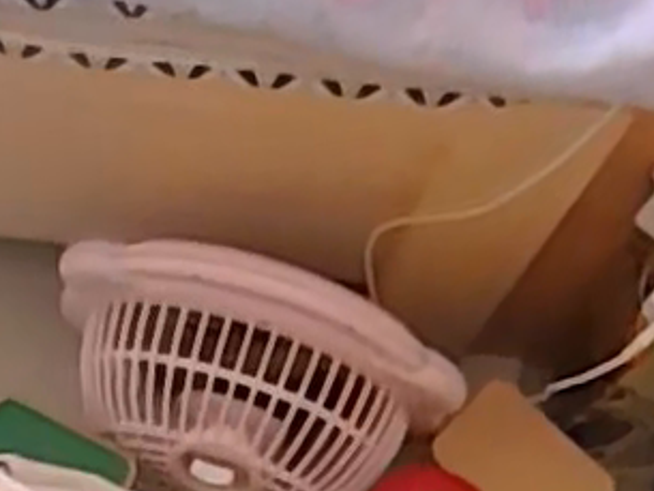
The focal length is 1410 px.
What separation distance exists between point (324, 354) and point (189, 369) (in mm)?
79

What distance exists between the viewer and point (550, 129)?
73.2 cm

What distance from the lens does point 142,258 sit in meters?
0.798

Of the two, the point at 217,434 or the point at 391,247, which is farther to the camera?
the point at 391,247

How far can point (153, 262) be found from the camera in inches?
31.33

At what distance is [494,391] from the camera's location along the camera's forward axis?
943 millimetres

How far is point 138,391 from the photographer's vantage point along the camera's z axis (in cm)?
83.0

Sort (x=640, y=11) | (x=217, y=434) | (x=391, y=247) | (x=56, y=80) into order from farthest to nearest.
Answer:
1. (x=391, y=247)
2. (x=217, y=434)
3. (x=56, y=80)
4. (x=640, y=11)

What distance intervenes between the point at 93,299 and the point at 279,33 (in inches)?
11.61

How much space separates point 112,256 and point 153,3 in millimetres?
215

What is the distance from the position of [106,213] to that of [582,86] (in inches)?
13.81

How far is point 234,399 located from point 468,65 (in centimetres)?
29.1

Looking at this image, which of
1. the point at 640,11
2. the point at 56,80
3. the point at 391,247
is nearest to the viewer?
the point at 640,11

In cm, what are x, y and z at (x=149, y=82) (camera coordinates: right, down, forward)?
(-9.0, -8.2, 71.1)

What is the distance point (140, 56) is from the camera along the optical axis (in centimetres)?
68.5

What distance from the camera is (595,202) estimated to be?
0.849 m

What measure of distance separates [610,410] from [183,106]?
0.335 metres

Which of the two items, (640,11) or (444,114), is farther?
(444,114)

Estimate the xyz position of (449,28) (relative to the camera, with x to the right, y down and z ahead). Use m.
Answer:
(0.053, -0.094, 0.621)

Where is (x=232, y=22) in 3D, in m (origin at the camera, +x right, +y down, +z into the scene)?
(-0.043, -0.100, 0.637)

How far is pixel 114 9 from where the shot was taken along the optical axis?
642 mm
